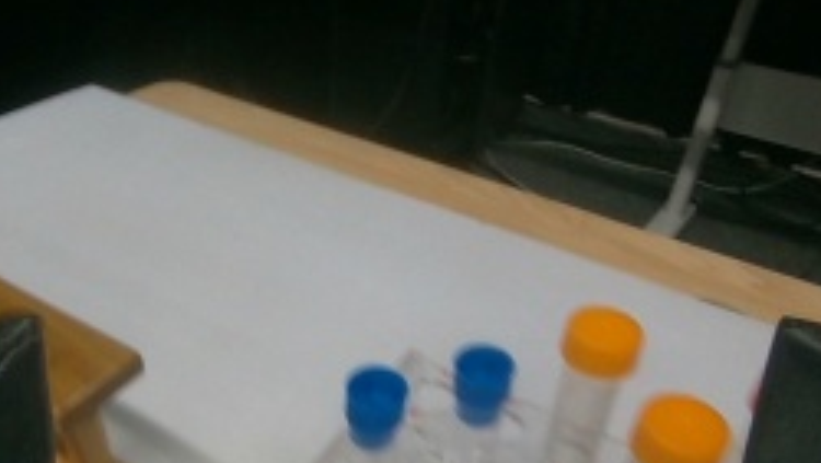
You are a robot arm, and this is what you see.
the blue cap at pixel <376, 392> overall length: 2.1 centimeters
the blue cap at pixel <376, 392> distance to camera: 18.3 centimeters
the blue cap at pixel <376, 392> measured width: 1.5 centimeters
